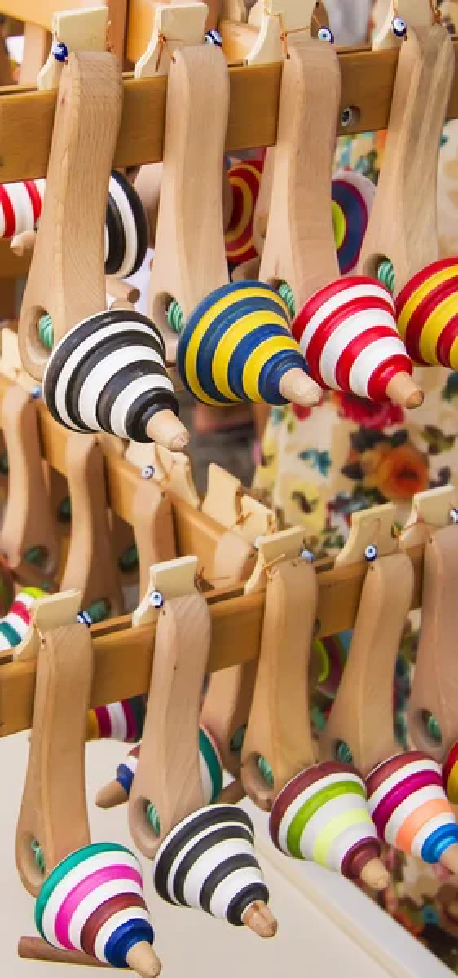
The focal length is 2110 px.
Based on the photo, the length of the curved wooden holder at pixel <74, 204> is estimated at 13.3 cm.
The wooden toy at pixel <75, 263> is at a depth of 85.8 cm.
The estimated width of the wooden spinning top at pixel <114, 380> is 5.2 cm.
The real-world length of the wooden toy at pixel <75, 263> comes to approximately 15.0 cm.
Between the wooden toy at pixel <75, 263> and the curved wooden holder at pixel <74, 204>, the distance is 2.4 cm.
